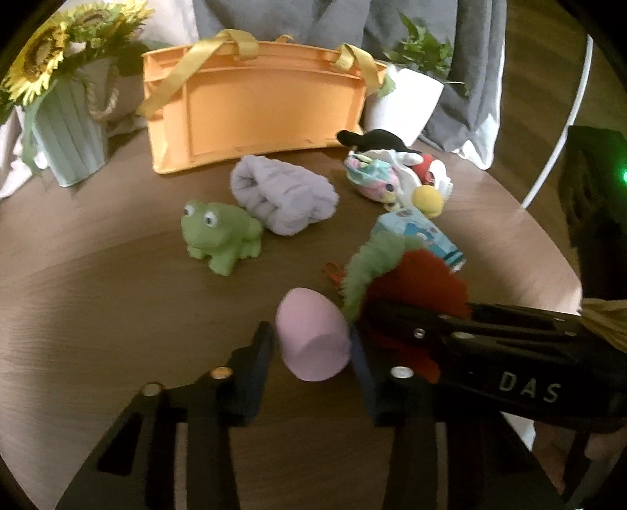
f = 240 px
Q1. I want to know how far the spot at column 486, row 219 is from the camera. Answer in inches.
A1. 11.6

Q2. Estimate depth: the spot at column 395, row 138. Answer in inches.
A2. 9.7

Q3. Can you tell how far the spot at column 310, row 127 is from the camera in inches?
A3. 10.7

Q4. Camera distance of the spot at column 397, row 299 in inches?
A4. 4.3

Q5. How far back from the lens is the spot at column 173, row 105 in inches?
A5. 6.4

